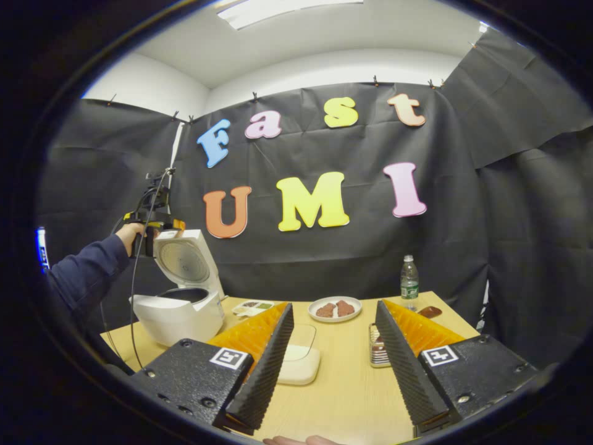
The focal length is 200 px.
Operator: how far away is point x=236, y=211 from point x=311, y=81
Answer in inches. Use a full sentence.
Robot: The direct distance between point x=311, y=81 and point x=236, y=211 works out to 44.1 in.
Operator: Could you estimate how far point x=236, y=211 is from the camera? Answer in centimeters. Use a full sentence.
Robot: The range from the camera to point x=236, y=211 is 106.1 cm.
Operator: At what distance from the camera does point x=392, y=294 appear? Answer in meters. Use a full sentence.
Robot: In this image, the depth of point x=392, y=294 is roughly 0.823 m.
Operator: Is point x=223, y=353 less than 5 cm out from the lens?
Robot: No.
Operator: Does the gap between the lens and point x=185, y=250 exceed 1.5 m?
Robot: No.
